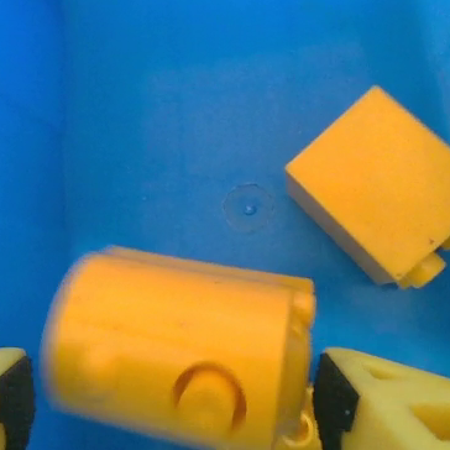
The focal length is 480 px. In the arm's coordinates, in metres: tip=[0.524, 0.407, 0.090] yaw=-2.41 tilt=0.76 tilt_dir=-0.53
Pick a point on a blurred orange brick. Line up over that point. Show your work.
Blurred orange brick: pixel (179, 360)
Where the gripper would land: (173, 370)
Offset right in the picture ≈ 0.004 m
Offset up in the picture ≈ 0.003 m
Picture right, in the arm's axes = (cos(yaw), sin(yaw)) = (cos(-2.41), sin(-2.41)) = (-0.744, -0.668)
Picture up, in the arm's axes = (-sin(yaw), cos(yaw)) = (0.668, -0.744)
Move = offset right × picture right + offset up × picture up = 0.004 × (-0.744, -0.668) + 0.003 × (0.668, -0.744) = (-0.001, -0.005) m
Goal = tip + move = (0.524, 0.407) + (-0.001, -0.005) = (0.523, 0.402) m
Distance to move = √((-0.001)² + (-0.005)²) = 0.005 m
Already lined up (within 0.02 m)? 0.005 < 0.02, so yes
